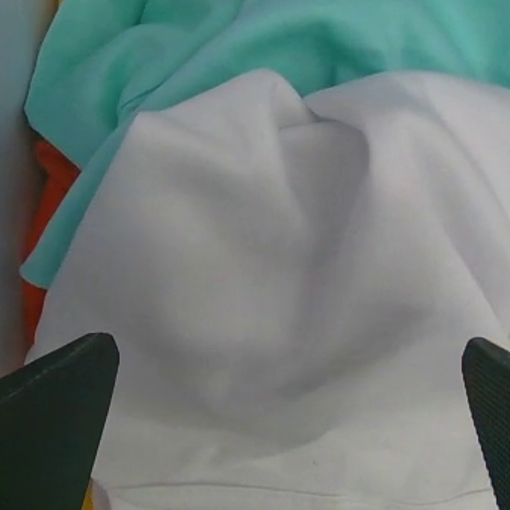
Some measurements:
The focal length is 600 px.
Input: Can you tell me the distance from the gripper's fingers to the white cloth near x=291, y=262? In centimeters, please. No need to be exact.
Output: 3 cm
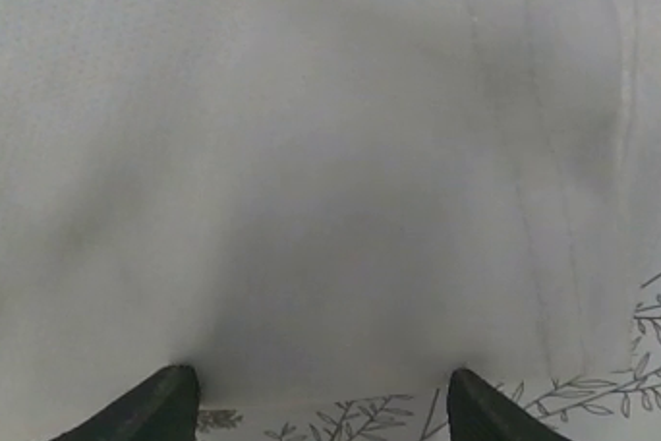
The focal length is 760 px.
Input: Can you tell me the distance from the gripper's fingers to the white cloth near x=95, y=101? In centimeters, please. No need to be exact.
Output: 7 cm
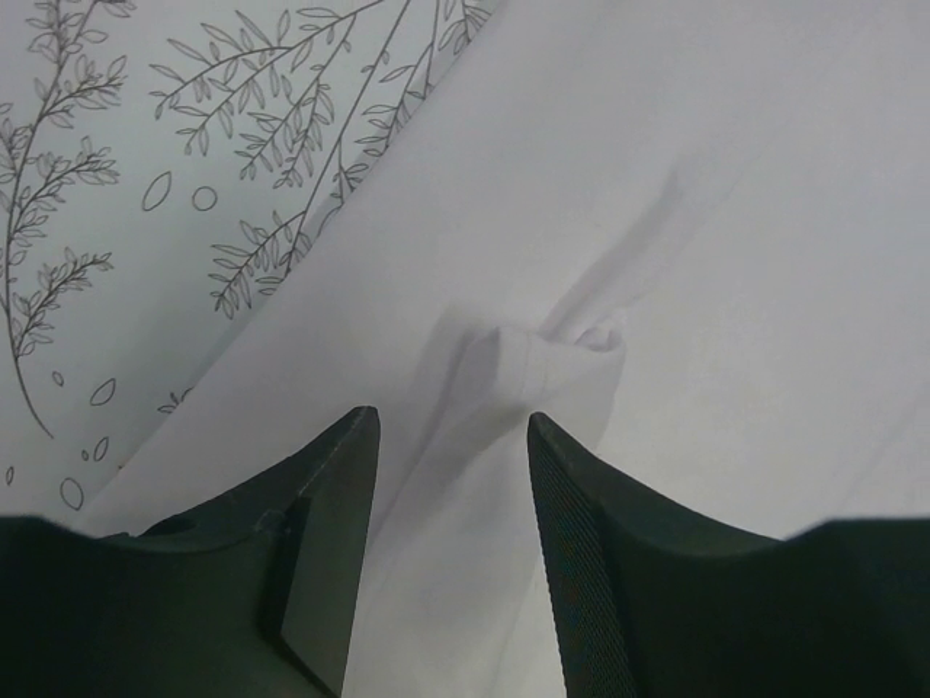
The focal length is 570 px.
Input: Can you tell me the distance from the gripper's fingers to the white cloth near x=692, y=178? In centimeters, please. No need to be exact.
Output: 12 cm
